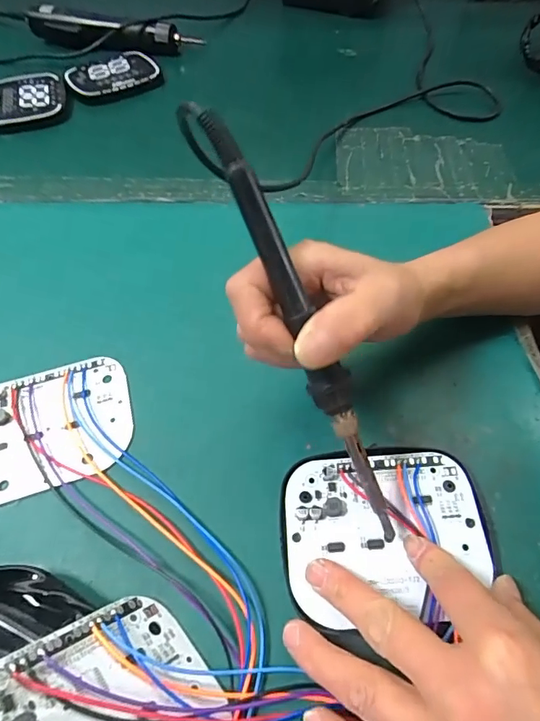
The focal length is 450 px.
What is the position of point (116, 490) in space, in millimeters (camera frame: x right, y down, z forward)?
(-88, 74, 272)

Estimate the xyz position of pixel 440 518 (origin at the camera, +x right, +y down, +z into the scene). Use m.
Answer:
(0.094, 0.085, 0.245)

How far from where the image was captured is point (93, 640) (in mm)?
207

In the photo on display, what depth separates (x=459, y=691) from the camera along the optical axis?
0.507 ft

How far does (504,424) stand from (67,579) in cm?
26.7

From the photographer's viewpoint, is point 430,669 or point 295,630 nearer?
point 430,669

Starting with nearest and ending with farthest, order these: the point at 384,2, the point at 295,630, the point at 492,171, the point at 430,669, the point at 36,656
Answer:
1. the point at 430,669
2. the point at 36,656
3. the point at 295,630
4. the point at 492,171
5. the point at 384,2

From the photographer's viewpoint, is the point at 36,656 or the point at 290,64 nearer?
the point at 36,656

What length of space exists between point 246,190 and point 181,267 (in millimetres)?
212

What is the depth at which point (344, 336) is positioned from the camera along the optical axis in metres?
0.192

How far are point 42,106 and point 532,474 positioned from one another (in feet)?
1.958

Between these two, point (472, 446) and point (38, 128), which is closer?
point (472, 446)

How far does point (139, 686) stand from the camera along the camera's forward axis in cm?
20.0

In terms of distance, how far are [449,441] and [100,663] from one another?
0.210m

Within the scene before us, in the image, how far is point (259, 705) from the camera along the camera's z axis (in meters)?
0.208

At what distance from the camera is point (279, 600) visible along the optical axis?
0.790 ft

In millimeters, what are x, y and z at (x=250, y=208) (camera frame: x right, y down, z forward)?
(-8, -69, 199)

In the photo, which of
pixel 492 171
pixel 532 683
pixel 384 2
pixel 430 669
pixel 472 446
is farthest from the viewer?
pixel 384 2

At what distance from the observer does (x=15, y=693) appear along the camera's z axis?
0.584 feet

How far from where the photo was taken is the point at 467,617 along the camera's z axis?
0.562ft

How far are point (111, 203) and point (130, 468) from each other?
0.841 ft

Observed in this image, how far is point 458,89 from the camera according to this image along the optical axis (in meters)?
0.495

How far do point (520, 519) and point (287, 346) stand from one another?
0.170 m
